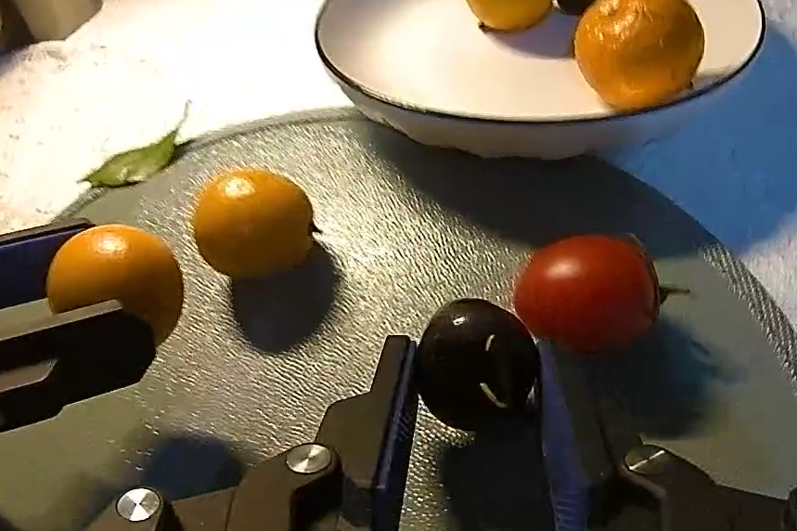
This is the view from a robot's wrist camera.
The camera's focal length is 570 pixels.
- Which side of centre would the small orange at column 638, row 45 appear on in a copy of this photo wrongly mirrored left-to-right twice, left or right?
= right
- If a hook dragged the red tomato at column 586, row 291 horizontally until it reached the nearer side edge of the picture, would it move left or right?
= right
- Which way should the small orange at column 638, row 45 slide to get closer to the centre of the photo, left or right?
= left
